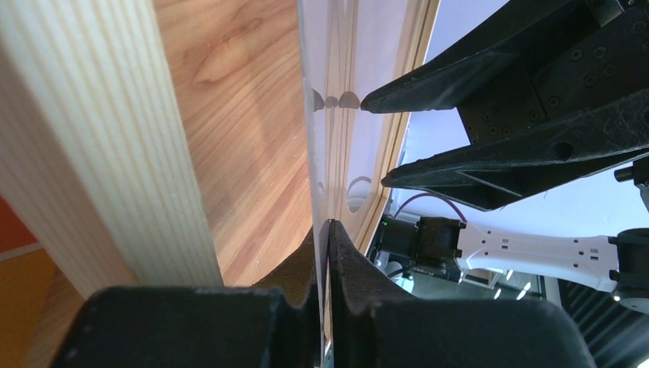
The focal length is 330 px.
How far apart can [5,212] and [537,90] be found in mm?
217

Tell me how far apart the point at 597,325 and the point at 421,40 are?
4.534 metres

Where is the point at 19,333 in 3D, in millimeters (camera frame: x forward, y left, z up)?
(69, 65, -31)

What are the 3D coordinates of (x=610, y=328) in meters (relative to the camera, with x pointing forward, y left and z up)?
(3.295, -2.820, -1.420)

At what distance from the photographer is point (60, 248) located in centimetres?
6.4

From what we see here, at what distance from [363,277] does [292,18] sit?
135 millimetres

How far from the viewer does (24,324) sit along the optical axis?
70 mm

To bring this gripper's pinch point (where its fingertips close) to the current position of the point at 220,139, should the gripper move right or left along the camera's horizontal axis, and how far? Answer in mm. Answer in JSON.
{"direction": "left", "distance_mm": 42}

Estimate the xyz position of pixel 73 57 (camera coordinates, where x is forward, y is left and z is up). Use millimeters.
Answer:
(48, 38, 19)

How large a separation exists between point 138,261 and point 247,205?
96 mm

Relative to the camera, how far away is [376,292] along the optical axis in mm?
72

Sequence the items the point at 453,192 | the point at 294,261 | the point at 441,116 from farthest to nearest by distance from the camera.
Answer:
the point at 441,116, the point at 453,192, the point at 294,261

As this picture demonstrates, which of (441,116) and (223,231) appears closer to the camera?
(223,231)

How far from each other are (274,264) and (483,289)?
16.983ft

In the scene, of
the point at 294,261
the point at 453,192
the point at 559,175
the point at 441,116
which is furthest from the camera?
the point at 441,116

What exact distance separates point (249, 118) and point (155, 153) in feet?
0.287

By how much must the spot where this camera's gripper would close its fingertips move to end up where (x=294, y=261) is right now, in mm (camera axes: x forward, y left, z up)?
(-55, 9, -4)

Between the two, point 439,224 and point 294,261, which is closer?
point 294,261

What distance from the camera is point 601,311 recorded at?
3.490 m

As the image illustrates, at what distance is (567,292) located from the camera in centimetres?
423.5

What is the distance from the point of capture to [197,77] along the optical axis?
11.0 centimetres

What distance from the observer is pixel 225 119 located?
0.423 ft

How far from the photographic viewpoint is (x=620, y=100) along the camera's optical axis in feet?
0.440

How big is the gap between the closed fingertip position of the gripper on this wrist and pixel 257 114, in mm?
60

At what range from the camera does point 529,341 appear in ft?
0.101

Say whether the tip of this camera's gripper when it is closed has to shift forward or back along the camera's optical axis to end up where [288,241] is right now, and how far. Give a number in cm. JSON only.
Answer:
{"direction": "forward", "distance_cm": 6.8}
